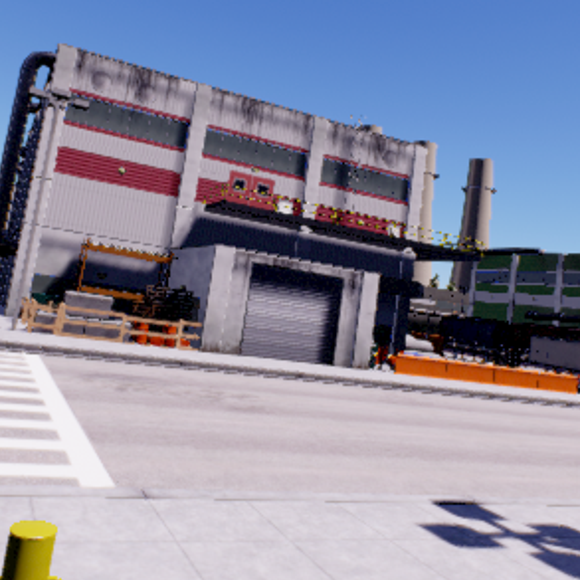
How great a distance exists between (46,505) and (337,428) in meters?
9.91

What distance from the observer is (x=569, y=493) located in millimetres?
12797

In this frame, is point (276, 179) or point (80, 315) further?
point (276, 179)

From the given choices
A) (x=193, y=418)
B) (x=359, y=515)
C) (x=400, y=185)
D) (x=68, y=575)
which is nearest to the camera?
(x=68, y=575)

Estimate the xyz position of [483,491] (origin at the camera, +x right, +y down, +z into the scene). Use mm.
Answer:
(3383, 3470, 11848)

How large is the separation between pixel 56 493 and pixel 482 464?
991 cm

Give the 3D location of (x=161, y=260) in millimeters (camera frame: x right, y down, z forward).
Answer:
(-7050, -1762, 34056)

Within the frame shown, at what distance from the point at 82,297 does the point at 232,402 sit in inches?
474

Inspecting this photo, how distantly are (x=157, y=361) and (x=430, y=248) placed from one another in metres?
22.5

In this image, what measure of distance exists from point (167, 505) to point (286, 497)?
5.48 ft

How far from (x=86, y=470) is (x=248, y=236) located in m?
29.7

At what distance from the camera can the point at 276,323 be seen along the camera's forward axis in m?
30.9

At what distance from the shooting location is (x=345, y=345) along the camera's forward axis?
106 feet

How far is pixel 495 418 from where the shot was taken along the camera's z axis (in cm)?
2304

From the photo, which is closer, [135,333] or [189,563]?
[189,563]

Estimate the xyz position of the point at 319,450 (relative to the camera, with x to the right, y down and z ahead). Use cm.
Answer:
(55, 310, 1314)

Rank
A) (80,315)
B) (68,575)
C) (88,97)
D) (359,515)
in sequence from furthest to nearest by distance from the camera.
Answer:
(88,97)
(80,315)
(359,515)
(68,575)

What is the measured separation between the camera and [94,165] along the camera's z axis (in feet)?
112

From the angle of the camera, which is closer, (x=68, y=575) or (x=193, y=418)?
(x=68, y=575)

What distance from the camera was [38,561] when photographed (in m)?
3.01

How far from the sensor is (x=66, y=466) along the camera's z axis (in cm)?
931

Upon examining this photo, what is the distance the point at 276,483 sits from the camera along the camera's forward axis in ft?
33.4

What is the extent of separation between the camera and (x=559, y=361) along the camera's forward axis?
65128 millimetres
